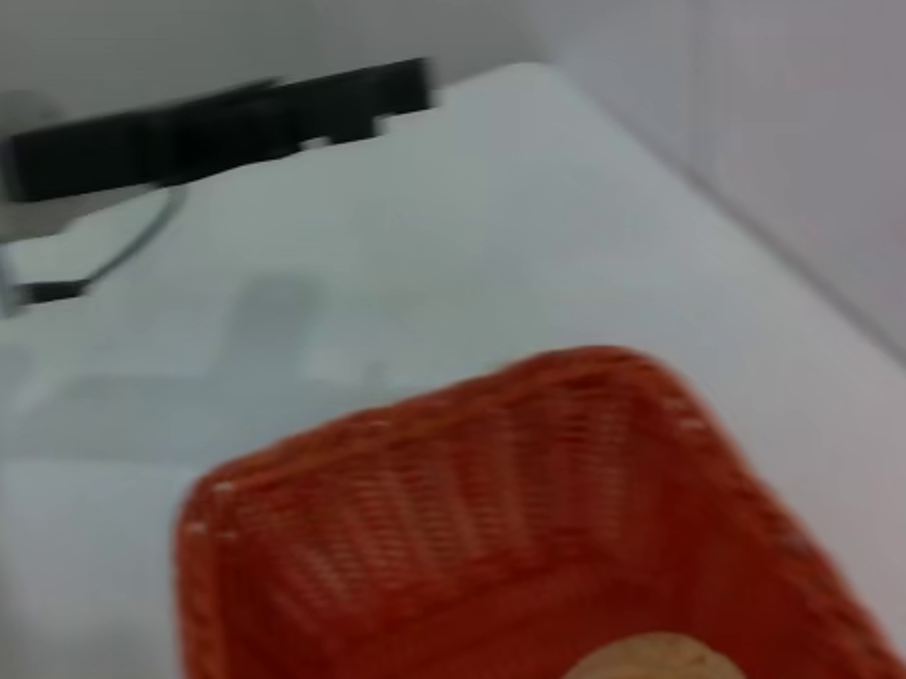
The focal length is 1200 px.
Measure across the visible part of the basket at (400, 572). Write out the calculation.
Real size ~ 21.5 cm
Edges: (178, 570), (833, 570)
Size in the image = 833 - 178 = 655 px
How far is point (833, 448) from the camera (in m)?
0.525
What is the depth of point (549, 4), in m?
0.743
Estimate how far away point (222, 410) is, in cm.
62.0
